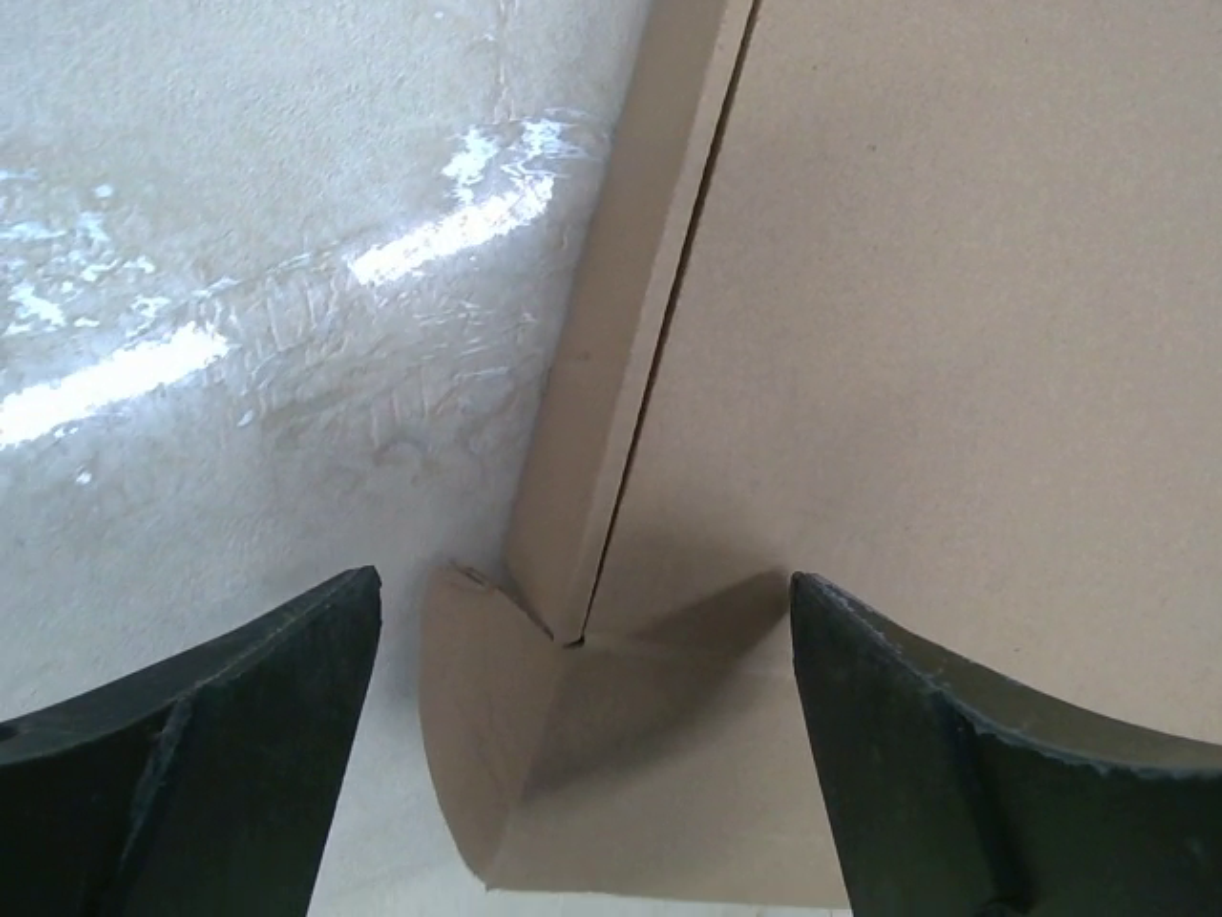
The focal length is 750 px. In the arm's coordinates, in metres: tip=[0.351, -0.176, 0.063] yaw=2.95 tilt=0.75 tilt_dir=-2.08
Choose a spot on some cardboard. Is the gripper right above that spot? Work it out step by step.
Cardboard: at (930, 383)
Going straight down, the gripper lands at: (582, 587)
Error right in the picture: about 0.074 m
Error up in the picture: about 0.041 m
Picture right, in the arm's axes = (cos(yaw), sin(yaw)) = (cos(2.95), sin(2.95)) = (-0.982, 0.190)
Picture up, in the arm's axes = (-sin(yaw), cos(yaw)) = (-0.190, -0.982)
Move = error right * picture right + error up * picture up = 0.074 * (-0.982, 0.190) + 0.041 * (-0.190, -0.982) = (-0.080, -0.026) m
Goal = tip + move = (0.351, -0.176) + (-0.080, -0.026) = (0.271, -0.202) m
Distance to move = sqrt((-0.080)^2 + (-0.026)^2) = 0.084 m
Lined up (within 0.02 m)? 0.084 >= 0.02, so no
